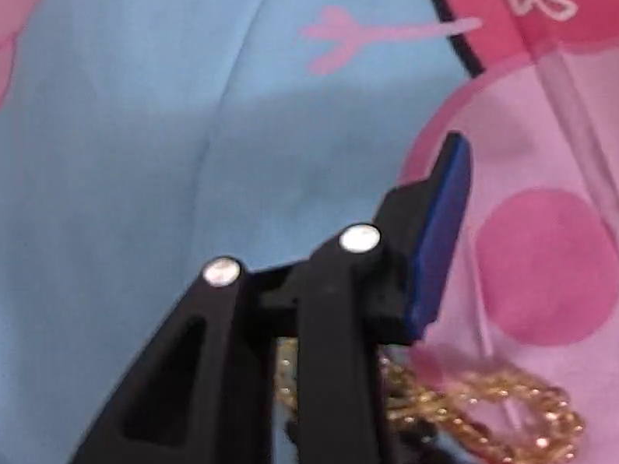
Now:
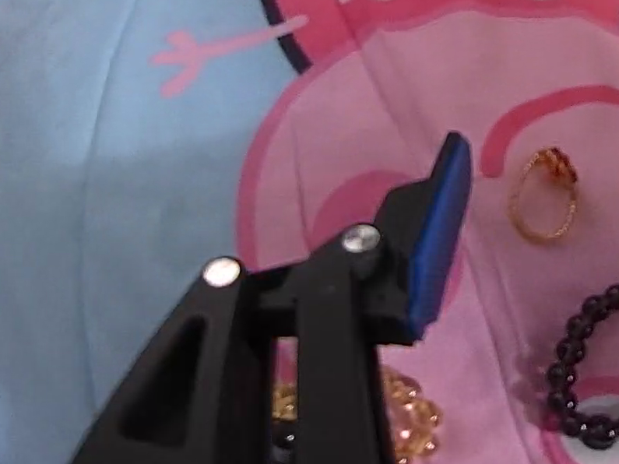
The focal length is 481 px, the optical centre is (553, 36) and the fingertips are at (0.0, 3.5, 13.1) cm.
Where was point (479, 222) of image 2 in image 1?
out of view
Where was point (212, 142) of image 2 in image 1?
[370, 129]
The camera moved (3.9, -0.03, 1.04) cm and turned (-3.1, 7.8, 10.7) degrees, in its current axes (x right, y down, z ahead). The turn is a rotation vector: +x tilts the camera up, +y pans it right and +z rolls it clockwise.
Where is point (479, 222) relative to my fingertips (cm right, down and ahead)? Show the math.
Same point in image 1: out of view, so can't triangulate
Depth ~ 12.7 cm
Right of the camera ~ -2.1 cm
Down from the camera ~ 5.2 cm
Offset = (right, down, depth) - fingertips = (-2.1, 5.2, 12.7) - (0.0, 3.5, 13.1) = (-2.1, 1.7, -0.4) cm
Is that point where the fingertips would close? maybe
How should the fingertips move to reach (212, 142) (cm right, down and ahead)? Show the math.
Same point in image 1: (370, 129)
Lens distortion: too large to triangulate
Depth ~ 12.1 cm
Right of the camera ~ -10.8 cm
Down from the camera ~ 3.3 cm
Offset = (right, down, depth) - fingertips = (-10.8, 3.3, 12.1) - (0.0, 3.5, 13.1) = (-10.8, -0.2, -1.0) cm
Is that point where the fingertips would close? no
